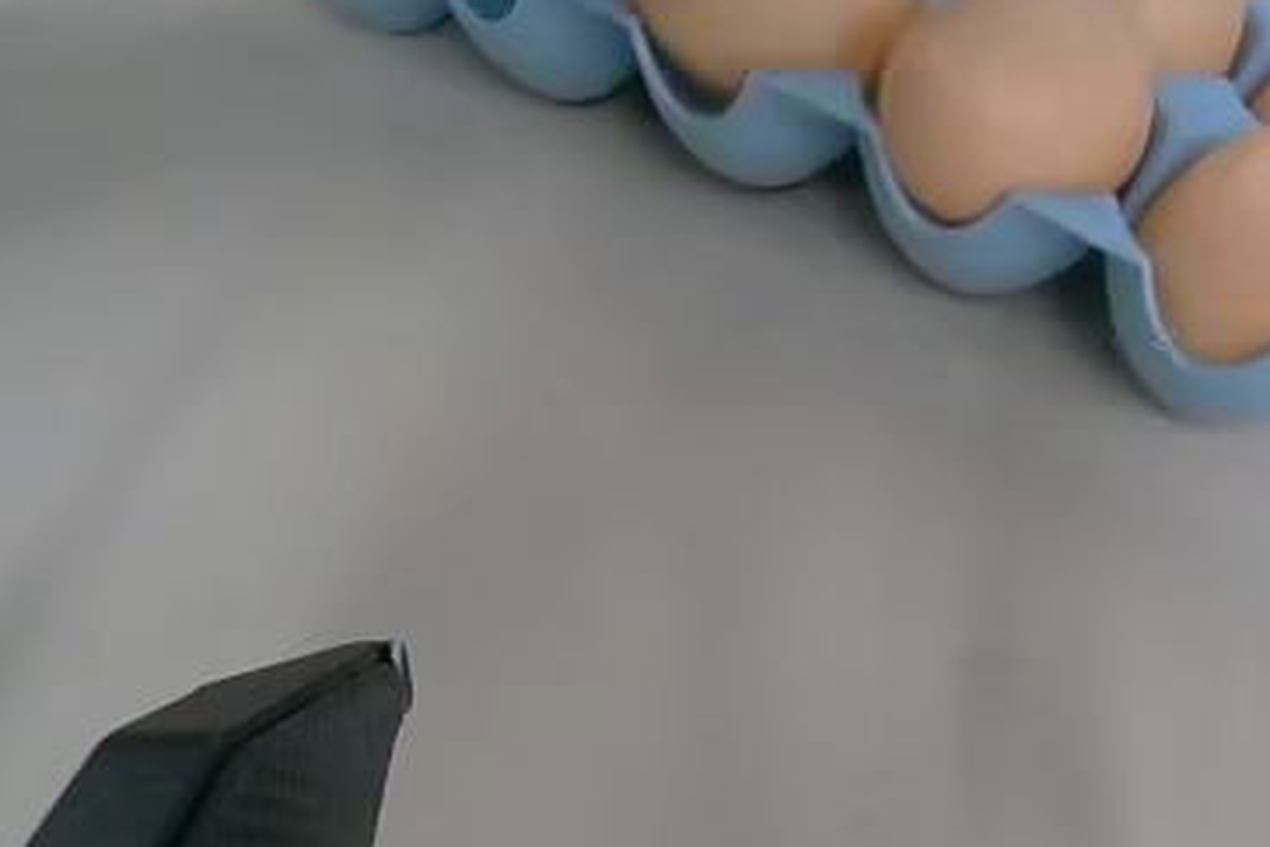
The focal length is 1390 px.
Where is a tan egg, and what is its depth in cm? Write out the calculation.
Pixel: (1019, 85)
Opposite edges: (883, 120), (1149, 63)
Span in the image = √((1149 - 883)² + (120 - 63)²) = 272 px
True span ≈ 4.4 cm
Distance = focal length × true span / span in the image = 1390 × 4.4 / 272 = 22.5 cm
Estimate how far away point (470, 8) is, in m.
0.25
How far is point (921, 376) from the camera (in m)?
0.23
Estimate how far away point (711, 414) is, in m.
0.21
